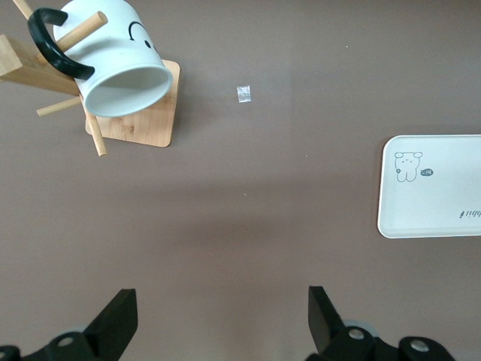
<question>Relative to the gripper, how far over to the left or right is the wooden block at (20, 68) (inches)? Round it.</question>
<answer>7 in left.</answer>
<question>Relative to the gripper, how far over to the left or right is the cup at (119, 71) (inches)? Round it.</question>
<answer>4 in left.</answer>
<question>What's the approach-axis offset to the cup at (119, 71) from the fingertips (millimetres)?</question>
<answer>Approx. 113 mm.</answer>
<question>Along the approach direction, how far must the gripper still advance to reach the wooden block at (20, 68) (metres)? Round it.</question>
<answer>Approx. 0.08 m.</answer>
